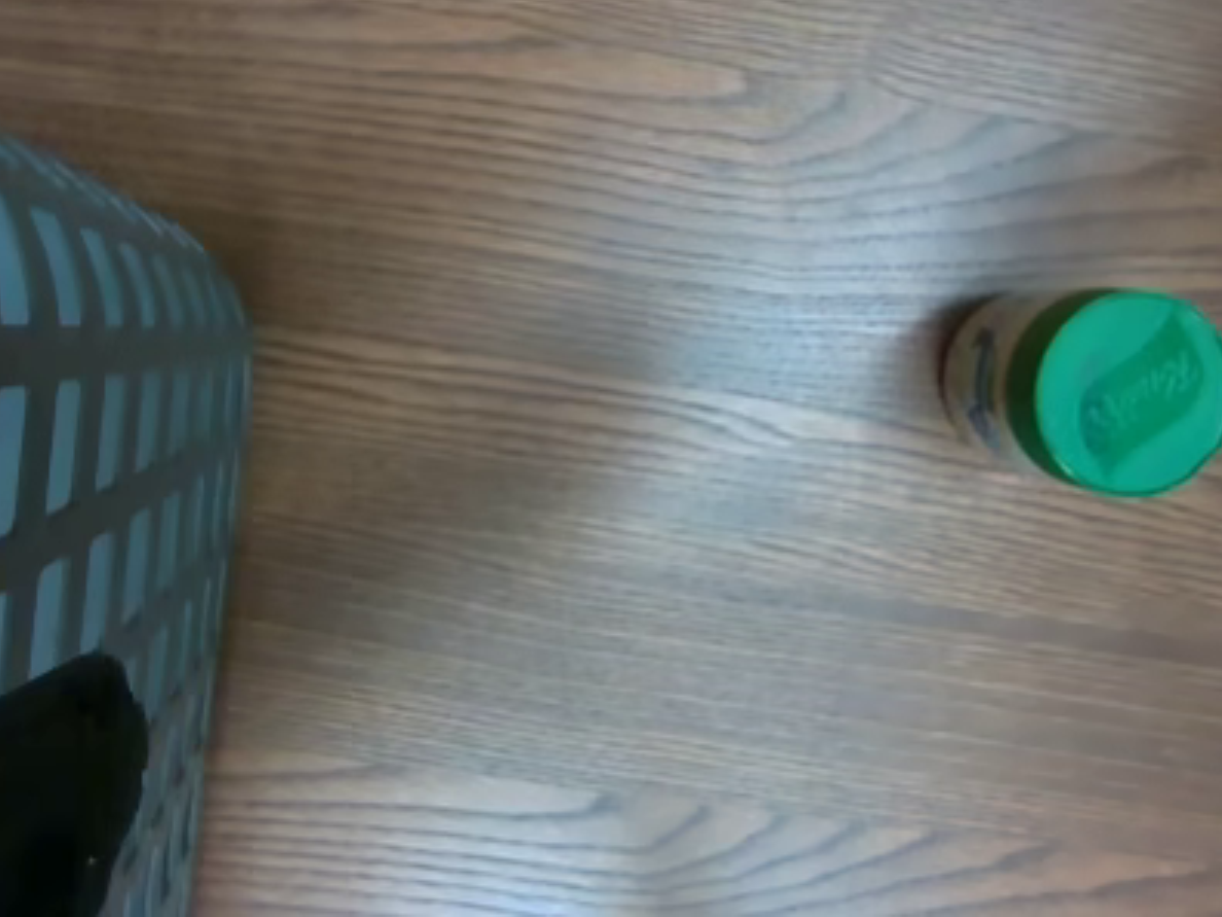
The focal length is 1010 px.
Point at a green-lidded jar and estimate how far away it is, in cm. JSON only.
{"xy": [1090, 375], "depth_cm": 30.9}
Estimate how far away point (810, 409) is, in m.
0.389
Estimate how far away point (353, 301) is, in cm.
37.7
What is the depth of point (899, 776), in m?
0.400
